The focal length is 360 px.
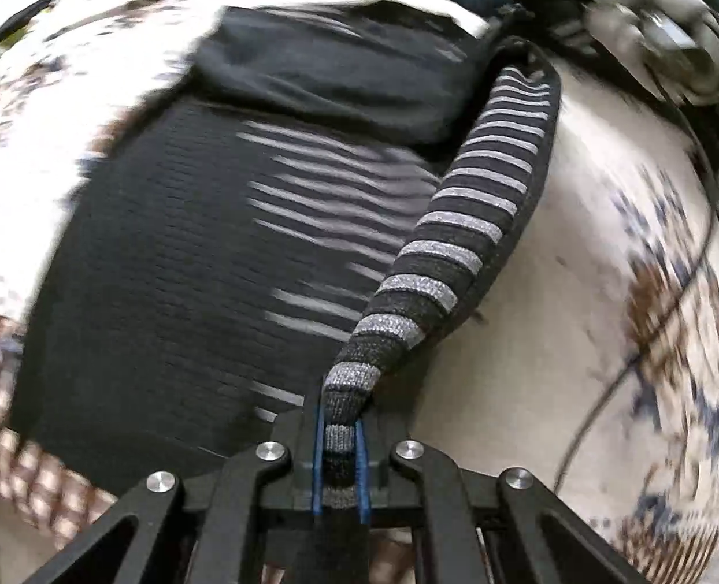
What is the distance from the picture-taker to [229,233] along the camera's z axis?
287mm

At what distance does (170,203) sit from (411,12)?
0.46m

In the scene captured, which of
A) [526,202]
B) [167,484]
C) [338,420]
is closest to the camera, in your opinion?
[167,484]

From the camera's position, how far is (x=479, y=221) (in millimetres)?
135

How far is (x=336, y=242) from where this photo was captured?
295 millimetres

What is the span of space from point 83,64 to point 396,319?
642mm

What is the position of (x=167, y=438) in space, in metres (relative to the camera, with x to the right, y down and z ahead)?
(-0.143, 0.112, 0.226)

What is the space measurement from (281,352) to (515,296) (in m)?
0.20

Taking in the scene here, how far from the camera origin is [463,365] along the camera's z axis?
0.27 meters

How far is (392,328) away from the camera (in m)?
0.12

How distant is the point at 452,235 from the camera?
135mm

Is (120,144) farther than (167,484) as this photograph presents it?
Yes

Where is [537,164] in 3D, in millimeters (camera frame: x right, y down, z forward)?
(84, -58, 144)

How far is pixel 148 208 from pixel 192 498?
0.30 m

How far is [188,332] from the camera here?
10.02 inches

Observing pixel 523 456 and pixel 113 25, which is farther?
pixel 113 25

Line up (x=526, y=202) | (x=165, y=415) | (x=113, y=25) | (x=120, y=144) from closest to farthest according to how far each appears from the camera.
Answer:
(x=526, y=202), (x=165, y=415), (x=120, y=144), (x=113, y=25)

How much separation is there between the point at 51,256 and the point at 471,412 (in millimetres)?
407

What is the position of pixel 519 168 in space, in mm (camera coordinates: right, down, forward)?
(73, -55, 142)

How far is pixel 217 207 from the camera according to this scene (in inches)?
11.58

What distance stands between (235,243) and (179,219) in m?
0.06

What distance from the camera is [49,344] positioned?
0.22 meters

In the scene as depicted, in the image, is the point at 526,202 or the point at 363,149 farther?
the point at 363,149
